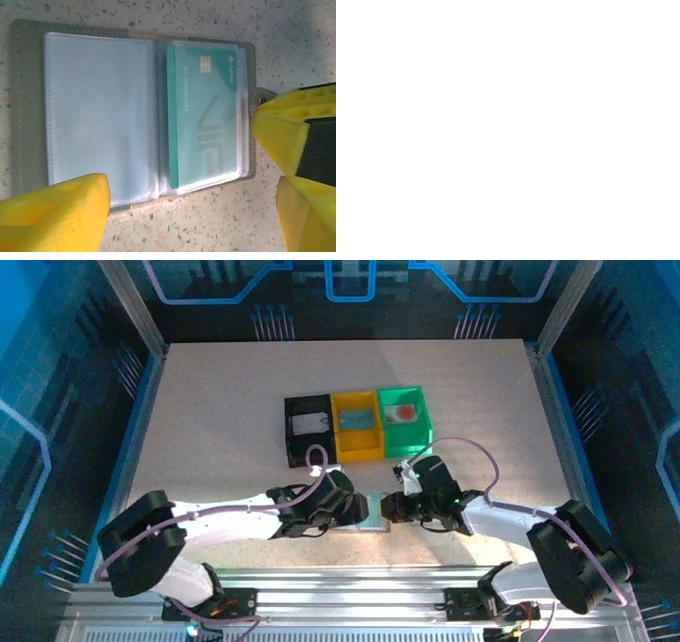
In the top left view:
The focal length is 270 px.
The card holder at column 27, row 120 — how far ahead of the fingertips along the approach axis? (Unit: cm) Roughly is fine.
In the gripper's forward direction, the gap from the tips to the card holder at column 27, row 120 measures 4cm.
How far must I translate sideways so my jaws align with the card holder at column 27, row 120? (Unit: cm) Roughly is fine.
In the left-right direction, the card holder at column 27, row 120 is displaced from the claw by 8cm left.
